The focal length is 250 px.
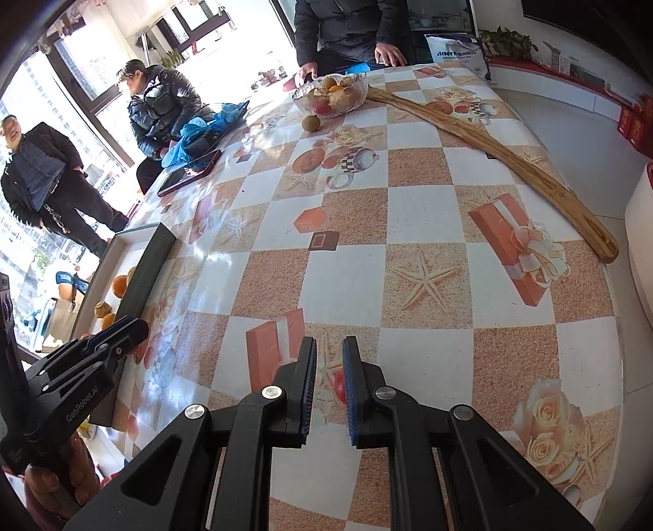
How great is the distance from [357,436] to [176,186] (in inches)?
19.63

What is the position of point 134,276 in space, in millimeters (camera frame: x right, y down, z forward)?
(-242, -3, 244)

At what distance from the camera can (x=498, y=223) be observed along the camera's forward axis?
0.538 feet

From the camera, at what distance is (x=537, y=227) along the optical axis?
5.82 inches

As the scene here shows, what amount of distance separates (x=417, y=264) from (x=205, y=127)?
0.527m

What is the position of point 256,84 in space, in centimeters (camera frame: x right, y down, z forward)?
(-37.1, -99.6, 96.8)

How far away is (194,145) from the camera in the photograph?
414 mm

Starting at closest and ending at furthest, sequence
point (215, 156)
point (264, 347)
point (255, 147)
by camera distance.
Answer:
point (264, 347), point (255, 147), point (215, 156)

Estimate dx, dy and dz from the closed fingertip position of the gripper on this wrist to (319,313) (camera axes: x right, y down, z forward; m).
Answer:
(-0.008, -0.012, 0.049)

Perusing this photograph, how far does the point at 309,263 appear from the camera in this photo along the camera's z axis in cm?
20.3

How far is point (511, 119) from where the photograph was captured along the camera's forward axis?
209 millimetres

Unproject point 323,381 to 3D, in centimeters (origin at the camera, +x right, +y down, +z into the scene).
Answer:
(-0.4, 6.6, 15.4)

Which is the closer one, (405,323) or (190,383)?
(405,323)

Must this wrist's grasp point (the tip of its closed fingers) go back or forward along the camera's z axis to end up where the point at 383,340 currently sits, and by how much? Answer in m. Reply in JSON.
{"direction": "forward", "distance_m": 0.026}

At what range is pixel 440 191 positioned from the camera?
0.646 ft

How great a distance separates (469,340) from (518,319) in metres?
0.039

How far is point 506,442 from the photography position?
0.047 meters

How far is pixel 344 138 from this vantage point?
28.5 centimetres

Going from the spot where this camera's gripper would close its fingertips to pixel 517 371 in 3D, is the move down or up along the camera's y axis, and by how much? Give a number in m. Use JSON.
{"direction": "down", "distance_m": 0.019}

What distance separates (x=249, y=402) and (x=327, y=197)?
203mm

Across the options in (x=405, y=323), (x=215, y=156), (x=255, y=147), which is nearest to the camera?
(x=405, y=323)

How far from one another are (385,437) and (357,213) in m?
0.182

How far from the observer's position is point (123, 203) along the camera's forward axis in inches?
61.38

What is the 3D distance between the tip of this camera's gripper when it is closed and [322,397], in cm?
4.4

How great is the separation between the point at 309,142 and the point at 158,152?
1374 millimetres

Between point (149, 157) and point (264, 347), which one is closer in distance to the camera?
point (264, 347)
